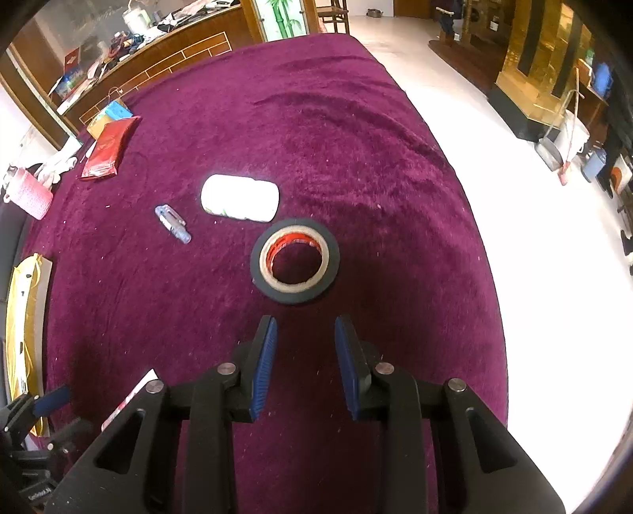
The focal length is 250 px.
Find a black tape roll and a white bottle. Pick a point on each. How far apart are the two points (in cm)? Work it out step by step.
Black tape roll: pixel (295, 261), depth: about 18.1 cm
White bottle: pixel (239, 198), depth: about 17.7 cm
Gap across the image: about 6.4 cm
Depth gap = 18.1 - 17.7 = 0.4 cm
Straight-line distance = sqrt(gap across the image^2 + depth gap^2) = sqrt(6.4^2 + 0.4^2) = 6.4 cm
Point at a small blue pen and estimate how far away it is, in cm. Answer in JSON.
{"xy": [173, 223], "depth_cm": 20.8}
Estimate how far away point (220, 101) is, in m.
0.301
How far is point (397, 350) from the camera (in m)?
0.144
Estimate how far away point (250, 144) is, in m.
0.243
